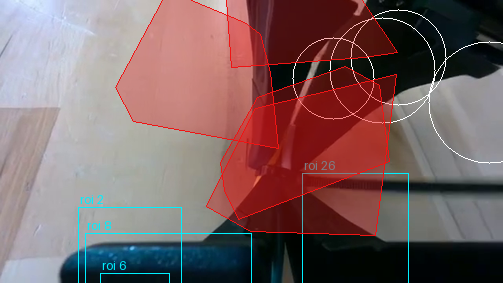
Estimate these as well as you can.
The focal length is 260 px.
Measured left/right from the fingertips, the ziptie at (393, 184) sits 6 centimeters right.
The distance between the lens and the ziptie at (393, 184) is 12 centimeters.
